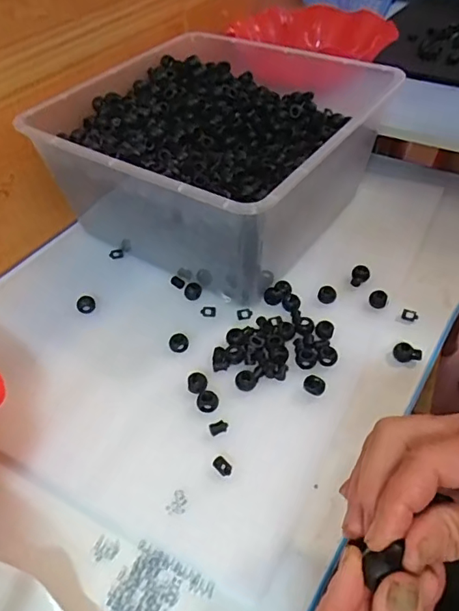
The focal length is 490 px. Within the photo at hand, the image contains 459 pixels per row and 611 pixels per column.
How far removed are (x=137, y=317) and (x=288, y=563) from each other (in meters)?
0.261

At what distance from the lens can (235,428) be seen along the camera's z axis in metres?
0.394

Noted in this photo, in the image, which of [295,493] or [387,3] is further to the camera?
[387,3]

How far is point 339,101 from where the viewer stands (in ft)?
2.121

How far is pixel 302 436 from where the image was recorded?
1.289 feet

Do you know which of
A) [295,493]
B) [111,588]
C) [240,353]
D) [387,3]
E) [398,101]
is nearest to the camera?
[111,588]

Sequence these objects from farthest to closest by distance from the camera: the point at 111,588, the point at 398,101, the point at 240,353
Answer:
the point at 398,101 > the point at 240,353 > the point at 111,588

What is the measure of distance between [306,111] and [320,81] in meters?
0.069

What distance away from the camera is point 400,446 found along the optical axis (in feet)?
0.816

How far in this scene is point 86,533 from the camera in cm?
35.6

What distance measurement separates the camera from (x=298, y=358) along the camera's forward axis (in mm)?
434

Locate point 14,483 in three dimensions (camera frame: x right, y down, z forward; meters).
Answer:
(-0.168, 0.139, 0.386)

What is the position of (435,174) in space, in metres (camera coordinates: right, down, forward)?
(0.271, -0.173, 0.651)

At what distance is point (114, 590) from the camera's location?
328 millimetres

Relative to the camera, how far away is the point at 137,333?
0.478 metres

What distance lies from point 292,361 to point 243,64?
45.5cm

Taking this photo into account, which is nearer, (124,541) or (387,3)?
(124,541)

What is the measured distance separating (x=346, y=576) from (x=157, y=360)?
0.267 meters

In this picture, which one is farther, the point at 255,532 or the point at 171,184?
the point at 171,184

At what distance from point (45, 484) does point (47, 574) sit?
6.4cm

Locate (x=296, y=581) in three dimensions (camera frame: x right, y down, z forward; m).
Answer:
(0.044, 0.181, 0.326)

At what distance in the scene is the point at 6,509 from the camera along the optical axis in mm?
371

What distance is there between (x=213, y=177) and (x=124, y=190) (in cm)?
12.1
